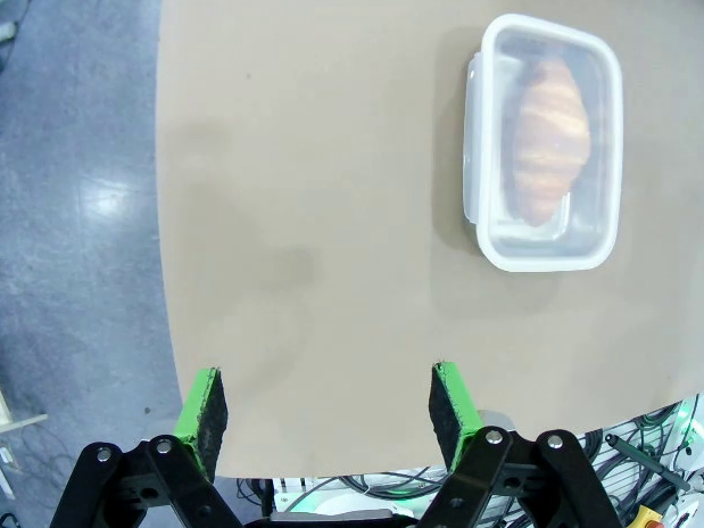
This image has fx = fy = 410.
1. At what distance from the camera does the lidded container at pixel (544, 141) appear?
About 33.1cm
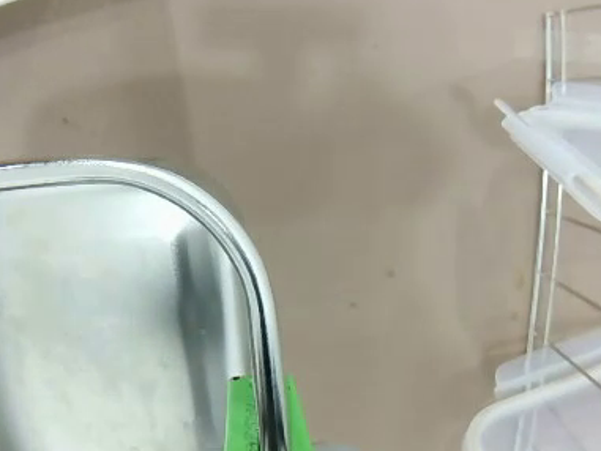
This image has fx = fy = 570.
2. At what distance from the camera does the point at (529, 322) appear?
About 32.8cm
